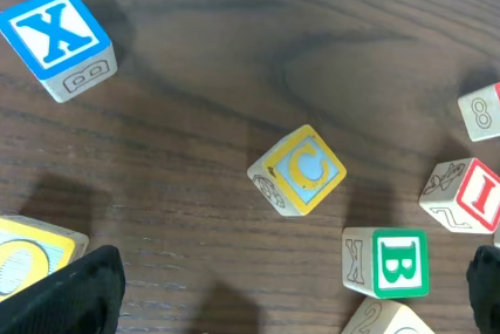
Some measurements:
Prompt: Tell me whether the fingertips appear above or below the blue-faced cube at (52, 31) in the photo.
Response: below

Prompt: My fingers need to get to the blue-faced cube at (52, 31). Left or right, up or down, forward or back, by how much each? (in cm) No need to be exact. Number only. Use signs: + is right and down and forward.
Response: (-9, -4, +8)

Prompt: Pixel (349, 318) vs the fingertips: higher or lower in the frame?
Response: lower

